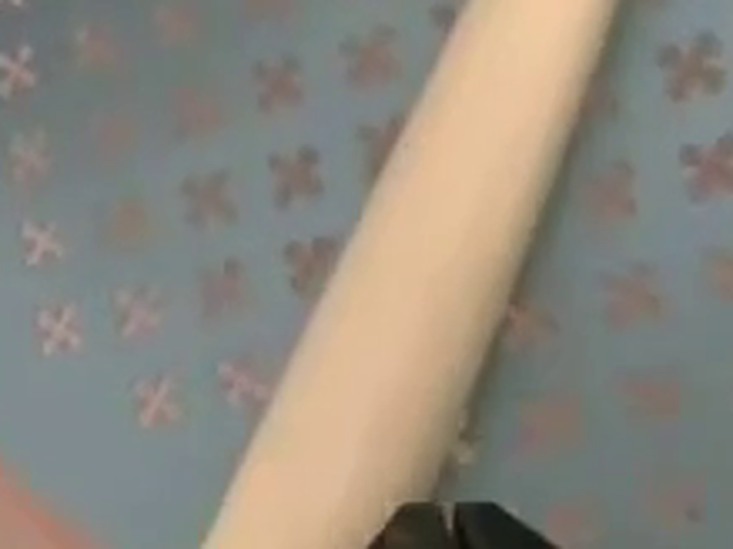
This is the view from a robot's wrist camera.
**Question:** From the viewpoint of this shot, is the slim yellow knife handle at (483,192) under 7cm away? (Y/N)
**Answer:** N

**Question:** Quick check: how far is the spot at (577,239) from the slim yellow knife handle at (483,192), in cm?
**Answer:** 1.2cm

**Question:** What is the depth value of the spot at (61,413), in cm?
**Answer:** 13.6cm

